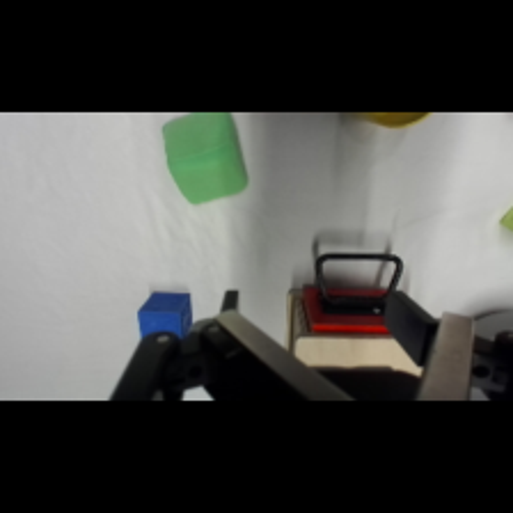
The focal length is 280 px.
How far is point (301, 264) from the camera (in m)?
0.389
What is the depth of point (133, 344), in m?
0.449
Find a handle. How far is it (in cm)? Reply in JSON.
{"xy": [358, 280], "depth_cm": 39.6}
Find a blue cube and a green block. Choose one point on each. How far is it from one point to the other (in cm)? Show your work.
Blue cube: at (163, 314), depth ≈ 36.8 cm
Green block: at (204, 156), depth ≈ 29.9 cm
Difference across the image ≈ 19.7 cm
Depth difference = 36.8 - 29.9 = 6.9 cm
Distance = √(difference across the image² + depth difference²) = √(19.7² + 6.9²) = 20.9 cm
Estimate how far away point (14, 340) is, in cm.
45.4
